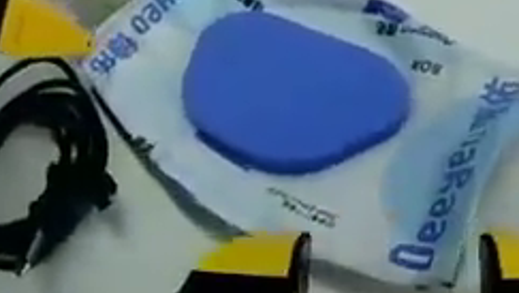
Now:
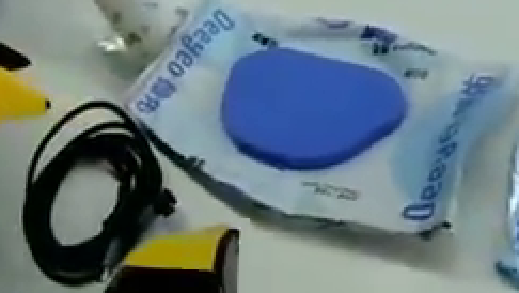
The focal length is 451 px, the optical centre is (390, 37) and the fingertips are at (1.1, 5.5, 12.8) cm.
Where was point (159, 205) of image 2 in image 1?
[98, 193]
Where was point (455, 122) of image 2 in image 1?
[472, 139]
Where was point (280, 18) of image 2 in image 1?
out of view
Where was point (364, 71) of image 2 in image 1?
[362, 55]
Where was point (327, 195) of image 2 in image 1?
[297, 214]
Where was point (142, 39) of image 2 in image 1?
out of view
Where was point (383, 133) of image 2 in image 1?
[377, 140]
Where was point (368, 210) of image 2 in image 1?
[347, 244]
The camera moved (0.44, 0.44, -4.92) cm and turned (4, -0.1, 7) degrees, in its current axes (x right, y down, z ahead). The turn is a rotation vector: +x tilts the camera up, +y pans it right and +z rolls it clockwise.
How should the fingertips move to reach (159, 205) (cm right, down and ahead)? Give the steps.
Same point in image 1: (98, 193)
Lens distortion: too large to triangulate
Estimated depth ~ 19.1 cm
Right of the camera ~ -11.4 cm
Down from the camera ~ 8.3 cm
Offset = (right, down, depth) - fingertips = (-11.4, 8.3, 19.1) - (1.1, 5.5, 12.8) = (-12.5, 2.8, 6.3) cm
If I closed now, would that point be between the fingertips? no
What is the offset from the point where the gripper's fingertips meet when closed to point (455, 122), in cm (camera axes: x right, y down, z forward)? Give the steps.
Same point in image 1: (472, 139)
Lens distortion: small
Without the rotation = (472, 139) rotated by (-4, 0.1, -7) degrees = (488, 162)
Parallax in y = 162 - 122 = 40 px
Pixels from centre = 162 - 37 = 125 px
Depth = (focal length * move down - pixels from centre * move ahead) / parallax = (451 * 0.44 - 125 * (-4.92)) / 40 = (198.44 - (-615)) / 40 = 813.44 / 40 = 20.3 cm
Right of the camera = (x - centre x) * depth / focal length = (455 - 390) * 20.3 / 451 = 2.9 cm
Down from the camera = (y - centre y) * depth / focal length = (122 - 37) * 20.3 / 451 = 3.8 cm
Offset = (right, down, depth) - fingertips = (2.9, 3.8, 20.3) - (1.1, 5.5, 12.8) = (1.8, -1.7, 7.5) cm
If I closed now, would that point be between the fingertips? no
